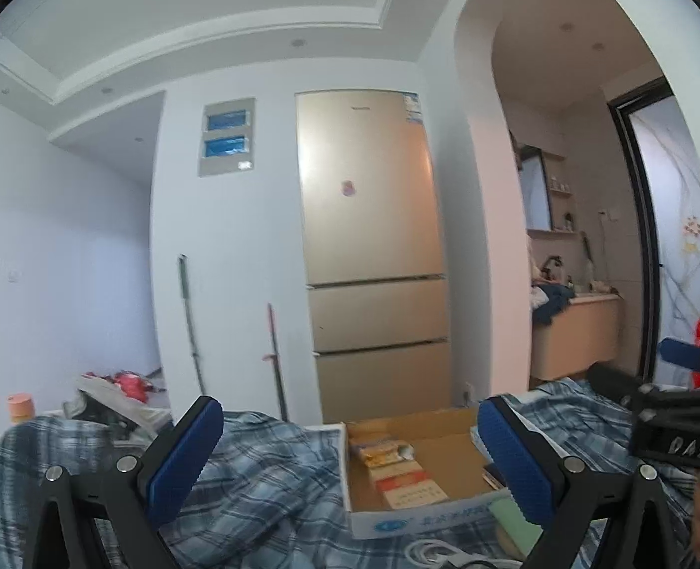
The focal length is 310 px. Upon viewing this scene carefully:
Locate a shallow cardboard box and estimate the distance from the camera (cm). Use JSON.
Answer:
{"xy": [426, 516], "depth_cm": 20.4}

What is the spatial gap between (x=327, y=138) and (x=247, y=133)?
75.6 cm

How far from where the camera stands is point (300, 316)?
1601 millimetres

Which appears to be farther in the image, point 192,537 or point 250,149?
point 250,149

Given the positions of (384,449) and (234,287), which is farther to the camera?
(234,287)

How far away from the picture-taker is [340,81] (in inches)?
64.45

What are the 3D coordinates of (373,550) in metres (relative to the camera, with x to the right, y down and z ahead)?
(0.021, 0.231, 0.192)

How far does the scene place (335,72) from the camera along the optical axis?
1.63 metres

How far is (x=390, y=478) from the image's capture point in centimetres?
27.4

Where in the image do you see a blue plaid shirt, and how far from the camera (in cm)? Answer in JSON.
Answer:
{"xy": [262, 477], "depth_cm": 28.5}

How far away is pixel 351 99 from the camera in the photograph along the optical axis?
3.656ft

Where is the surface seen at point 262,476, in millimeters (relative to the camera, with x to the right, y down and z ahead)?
(-100, 214, 285)

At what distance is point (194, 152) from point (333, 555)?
1.93 metres

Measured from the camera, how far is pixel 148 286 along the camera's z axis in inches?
122.38

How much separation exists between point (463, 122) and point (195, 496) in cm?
164.9

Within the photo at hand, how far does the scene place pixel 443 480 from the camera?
0.28 meters

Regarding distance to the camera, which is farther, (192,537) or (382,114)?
(382,114)

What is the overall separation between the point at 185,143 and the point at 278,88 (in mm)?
659

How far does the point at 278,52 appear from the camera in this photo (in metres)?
1.52
